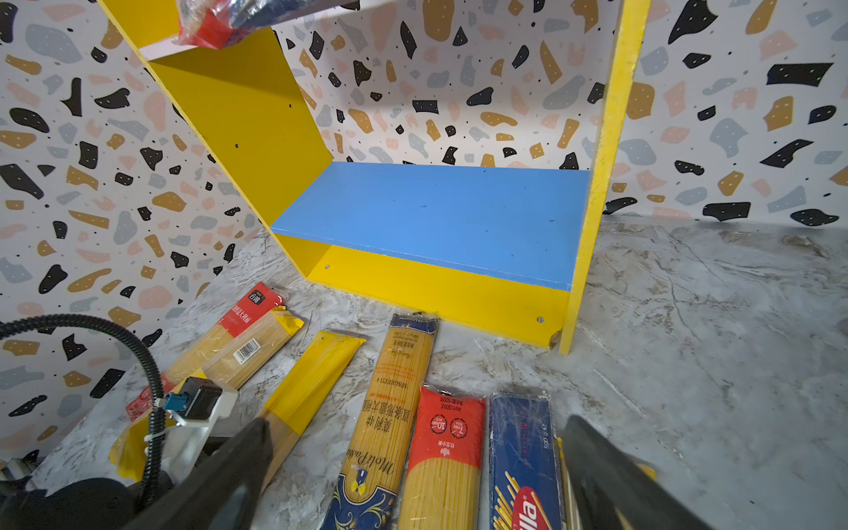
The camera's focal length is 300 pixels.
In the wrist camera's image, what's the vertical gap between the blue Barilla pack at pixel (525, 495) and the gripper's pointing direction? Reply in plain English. The gripper's vertical error to the blue Barilla pack at pixel (525, 495), expressed in its own frame, is 0.233 m down.
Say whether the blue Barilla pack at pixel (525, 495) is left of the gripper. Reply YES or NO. NO
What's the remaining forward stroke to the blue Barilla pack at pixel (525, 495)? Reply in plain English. The gripper's remaining advance to be level with the blue Barilla pack at pixel (525, 495) is 0.100 m.
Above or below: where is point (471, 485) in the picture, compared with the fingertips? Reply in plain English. Point (471, 485) appears below the fingertips in the picture.
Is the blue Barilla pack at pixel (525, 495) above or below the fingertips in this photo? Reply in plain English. In the photo, the blue Barilla pack at pixel (525, 495) is below the fingertips.
